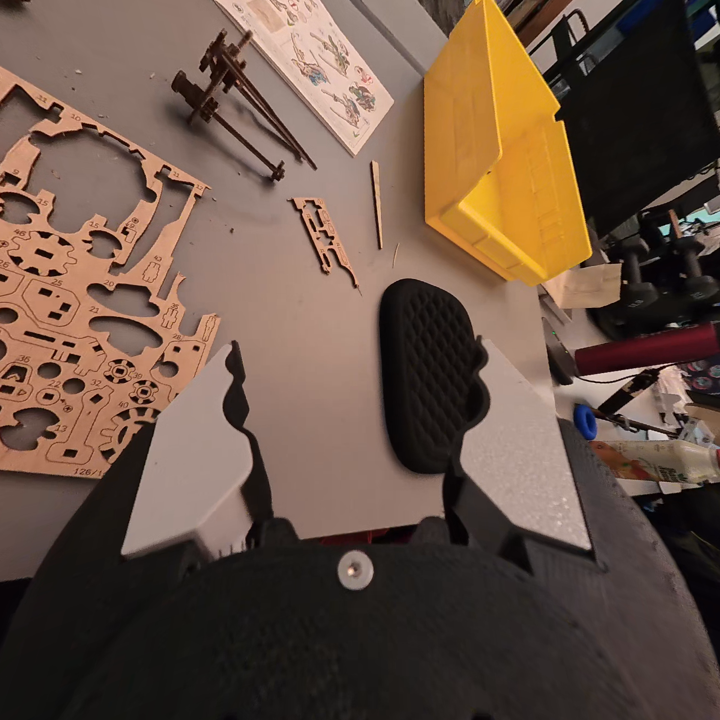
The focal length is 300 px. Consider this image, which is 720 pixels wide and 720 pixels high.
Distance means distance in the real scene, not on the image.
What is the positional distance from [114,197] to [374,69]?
361mm

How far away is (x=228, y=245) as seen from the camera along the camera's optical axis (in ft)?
0.679

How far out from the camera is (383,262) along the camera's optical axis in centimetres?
29.9

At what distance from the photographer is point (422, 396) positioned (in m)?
0.262

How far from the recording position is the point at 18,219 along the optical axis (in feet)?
0.480

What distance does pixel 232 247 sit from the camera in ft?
0.682

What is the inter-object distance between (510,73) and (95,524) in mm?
641

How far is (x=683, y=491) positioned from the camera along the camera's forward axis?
1.285 meters

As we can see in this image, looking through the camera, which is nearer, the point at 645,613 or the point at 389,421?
the point at 645,613

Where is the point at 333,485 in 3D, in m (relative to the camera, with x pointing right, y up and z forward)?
(-0.018, -0.089, 0.214)

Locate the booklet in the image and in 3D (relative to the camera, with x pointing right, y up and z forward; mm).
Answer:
(331, 66), at (-30, 305, 314)

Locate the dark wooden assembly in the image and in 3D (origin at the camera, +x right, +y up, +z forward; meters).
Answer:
(207, 93), at (-0.094, 0.165, 0.188)

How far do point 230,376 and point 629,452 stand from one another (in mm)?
672

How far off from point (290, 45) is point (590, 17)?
5296 mm

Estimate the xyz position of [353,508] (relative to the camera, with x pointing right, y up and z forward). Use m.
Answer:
(-0.005, -0.108, 0.219)

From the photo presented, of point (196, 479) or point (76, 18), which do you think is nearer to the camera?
point (196, 479)

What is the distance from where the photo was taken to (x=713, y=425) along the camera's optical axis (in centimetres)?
81.7

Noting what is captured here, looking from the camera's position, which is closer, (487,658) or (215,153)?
(487,658)

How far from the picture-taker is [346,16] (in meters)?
0.356
